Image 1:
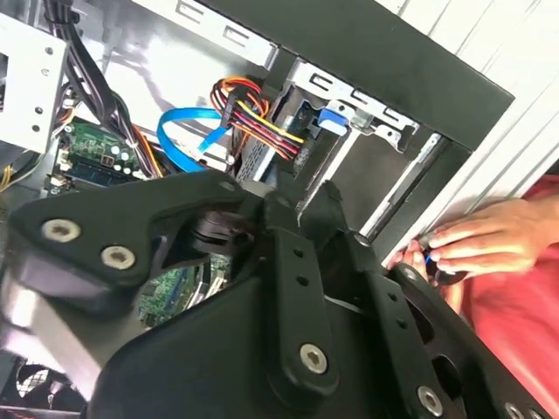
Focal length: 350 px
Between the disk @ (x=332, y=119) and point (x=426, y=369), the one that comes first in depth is point (x=426, y=369).
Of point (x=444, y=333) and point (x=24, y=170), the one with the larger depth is point (x=24, y=170).
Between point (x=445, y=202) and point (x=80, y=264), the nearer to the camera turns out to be point (x=80, y=264).
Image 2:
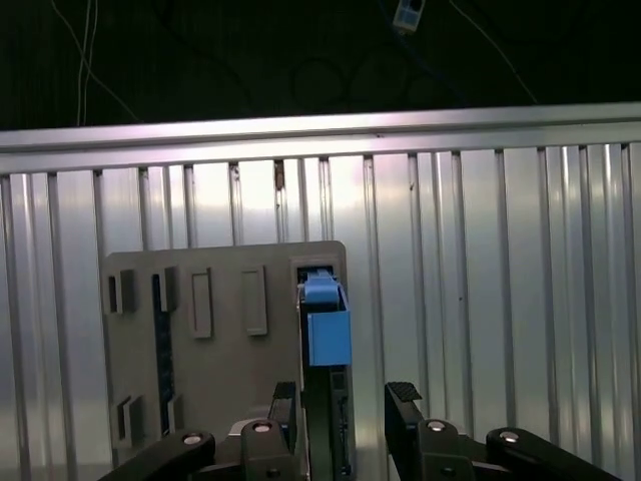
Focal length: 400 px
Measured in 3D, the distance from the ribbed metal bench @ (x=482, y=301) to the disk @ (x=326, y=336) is 22.1 centimeters.
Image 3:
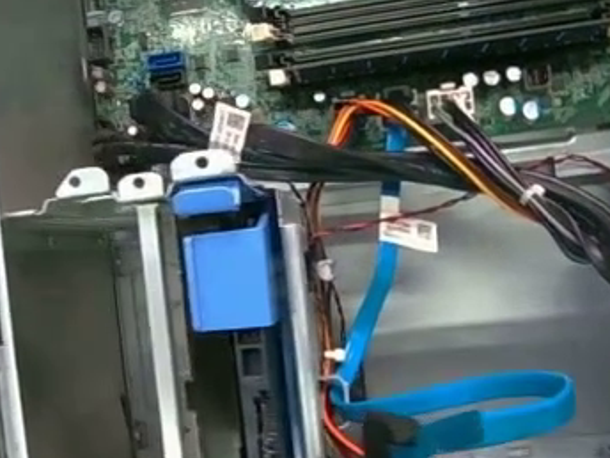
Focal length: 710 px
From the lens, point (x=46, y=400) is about 23.9 centimeters away.
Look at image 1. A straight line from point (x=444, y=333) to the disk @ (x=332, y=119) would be 13.2 centimeters long.
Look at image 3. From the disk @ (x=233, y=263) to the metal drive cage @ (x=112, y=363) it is 16.3 centimeters.
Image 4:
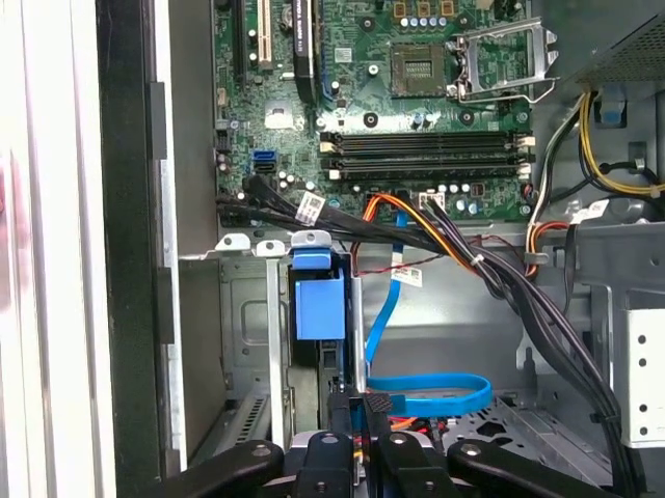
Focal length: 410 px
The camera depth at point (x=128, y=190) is 16.3 centimeters.
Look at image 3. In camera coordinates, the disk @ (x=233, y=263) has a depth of 18.7 centimeters.
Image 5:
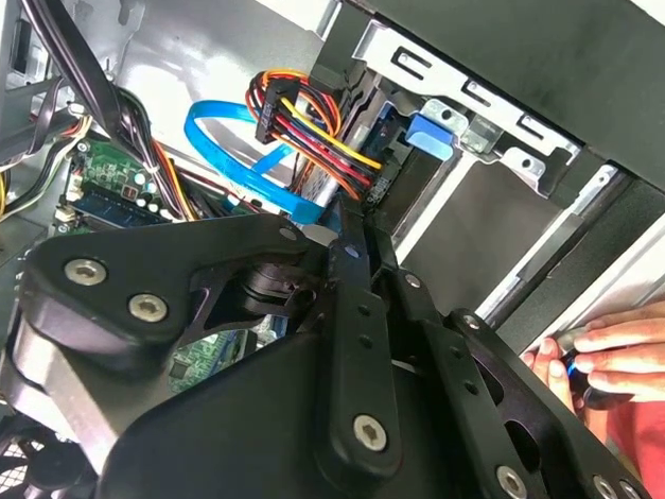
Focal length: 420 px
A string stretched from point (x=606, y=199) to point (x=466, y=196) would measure 12.4 centimeters.
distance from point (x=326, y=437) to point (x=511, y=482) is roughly 3.1 centimeters
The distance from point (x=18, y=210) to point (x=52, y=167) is 6.3 centimeters.
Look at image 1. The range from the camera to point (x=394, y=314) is 8.5 centimeters.
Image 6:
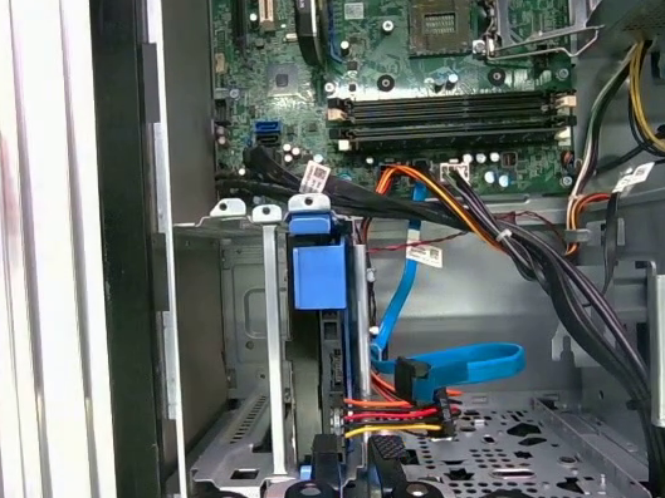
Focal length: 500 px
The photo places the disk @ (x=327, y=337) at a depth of 21.4 centimeters.
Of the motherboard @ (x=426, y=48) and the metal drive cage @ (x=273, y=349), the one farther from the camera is the motherboard.
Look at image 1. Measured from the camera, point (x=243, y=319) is 7.3 centimeters away.
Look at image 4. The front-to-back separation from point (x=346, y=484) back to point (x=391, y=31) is 23.0 centimeters.
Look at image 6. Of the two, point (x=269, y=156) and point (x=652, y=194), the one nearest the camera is point (x=652, y=194).
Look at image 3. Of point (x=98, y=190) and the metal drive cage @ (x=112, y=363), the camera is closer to point (x=98, y=190).
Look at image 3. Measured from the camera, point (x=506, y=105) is 31.6 centimeters away.
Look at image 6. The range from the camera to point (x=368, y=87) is 34.9 centimeters.
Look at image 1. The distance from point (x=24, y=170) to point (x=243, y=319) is 34.8 centimeters.
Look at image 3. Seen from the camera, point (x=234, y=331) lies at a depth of 19.1 centimeters.
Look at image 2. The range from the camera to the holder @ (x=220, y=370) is 34.2 centimeters.
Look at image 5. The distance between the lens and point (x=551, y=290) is 16.3 centimeters.
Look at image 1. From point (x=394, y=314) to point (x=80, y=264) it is 7.0 centimeters.
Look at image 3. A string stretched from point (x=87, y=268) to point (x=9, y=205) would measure 10.0 centimeters.
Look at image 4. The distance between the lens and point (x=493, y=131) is 31.5 centimeters.
